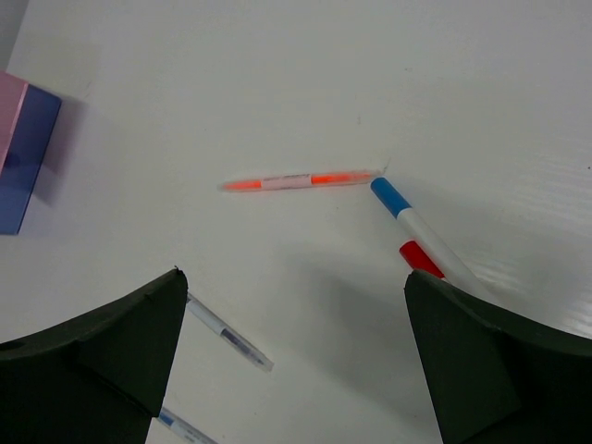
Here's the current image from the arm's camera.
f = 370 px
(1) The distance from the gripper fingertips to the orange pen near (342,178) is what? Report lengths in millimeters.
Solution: 137
